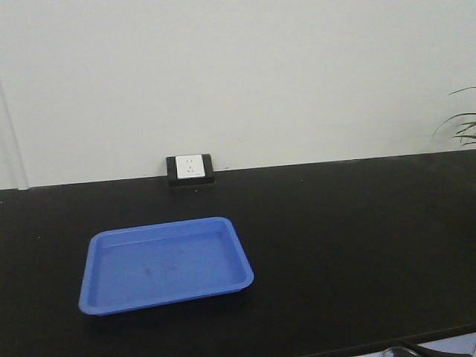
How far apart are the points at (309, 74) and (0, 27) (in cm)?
85.3
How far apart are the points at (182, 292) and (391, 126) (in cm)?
98.6
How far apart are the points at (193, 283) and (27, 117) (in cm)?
67.6
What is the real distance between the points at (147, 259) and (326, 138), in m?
0.740
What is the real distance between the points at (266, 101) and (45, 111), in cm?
64.6
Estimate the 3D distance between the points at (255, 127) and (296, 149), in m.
0.171
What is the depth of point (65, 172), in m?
1.113
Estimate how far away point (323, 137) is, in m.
1.261
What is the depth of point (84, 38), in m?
0.975
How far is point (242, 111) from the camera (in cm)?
116.0
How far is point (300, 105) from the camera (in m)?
1.193
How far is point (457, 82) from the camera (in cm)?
129.7
